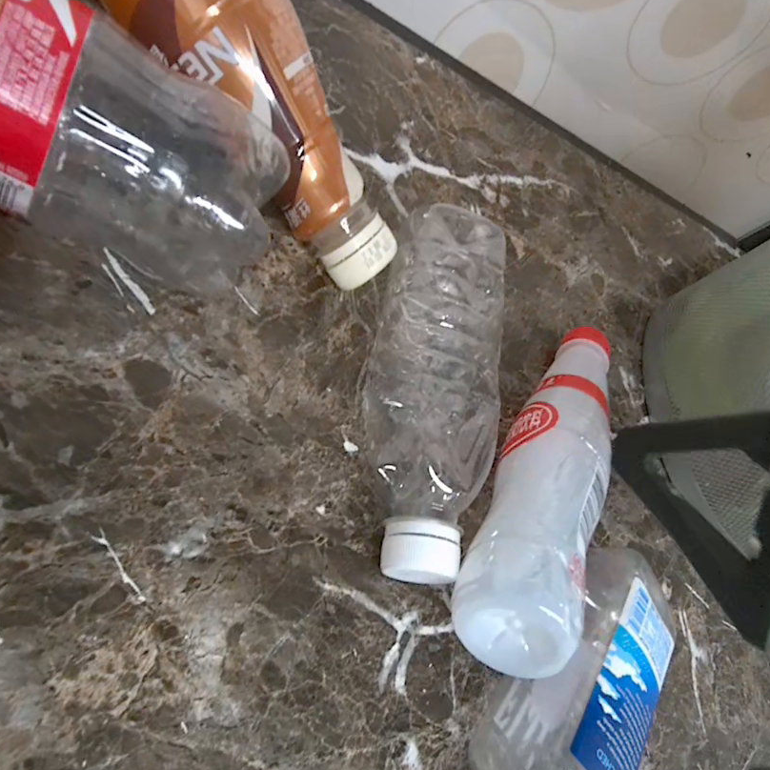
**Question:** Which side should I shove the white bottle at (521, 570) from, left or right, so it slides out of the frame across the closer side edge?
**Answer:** left

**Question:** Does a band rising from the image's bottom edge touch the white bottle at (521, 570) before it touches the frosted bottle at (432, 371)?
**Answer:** yes

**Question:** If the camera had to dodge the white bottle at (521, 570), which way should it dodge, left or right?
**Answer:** left

